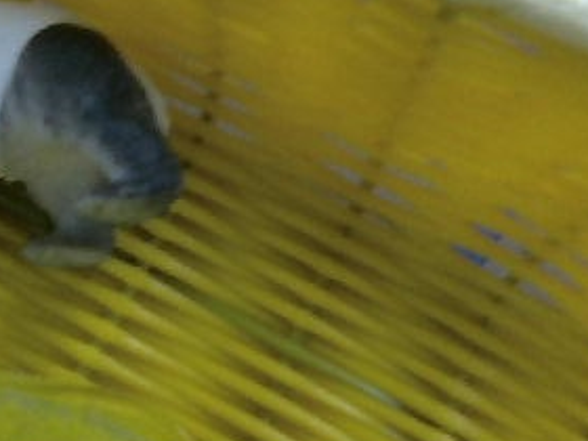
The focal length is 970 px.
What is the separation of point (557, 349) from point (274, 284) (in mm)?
67

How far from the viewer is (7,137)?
18.7 centimetres

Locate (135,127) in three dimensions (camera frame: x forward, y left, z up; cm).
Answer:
(18.3, 3.0, 1.8)

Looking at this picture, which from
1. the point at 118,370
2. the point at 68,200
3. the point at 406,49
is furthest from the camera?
the point at 118,370

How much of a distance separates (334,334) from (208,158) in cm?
5.0

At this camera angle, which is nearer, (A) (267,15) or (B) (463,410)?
(A) (267,15)

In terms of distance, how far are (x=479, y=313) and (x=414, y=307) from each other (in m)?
0.015

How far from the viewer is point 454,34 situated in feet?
0.529

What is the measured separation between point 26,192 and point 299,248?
0.065 meters

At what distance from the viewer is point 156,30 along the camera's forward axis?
202 millimetres

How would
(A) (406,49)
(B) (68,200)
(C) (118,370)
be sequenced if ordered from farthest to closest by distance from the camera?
(C) (118,370) > (B) (68,200) > (A) (406,49)

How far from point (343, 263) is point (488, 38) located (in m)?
0.082

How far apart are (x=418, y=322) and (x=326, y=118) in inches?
2.16

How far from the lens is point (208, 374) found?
218 mm

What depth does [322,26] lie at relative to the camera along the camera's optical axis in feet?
0.576

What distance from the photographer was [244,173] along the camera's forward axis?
229mm

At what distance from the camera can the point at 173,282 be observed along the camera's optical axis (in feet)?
0.726

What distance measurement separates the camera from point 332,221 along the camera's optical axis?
0.230 meters

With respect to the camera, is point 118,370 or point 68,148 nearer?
point 68,148

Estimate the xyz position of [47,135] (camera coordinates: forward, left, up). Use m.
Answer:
(0.184, 0.048, 0.017)

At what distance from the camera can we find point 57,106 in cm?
18.2

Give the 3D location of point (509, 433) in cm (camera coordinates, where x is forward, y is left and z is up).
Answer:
(22.8, -4.8, -4.8)
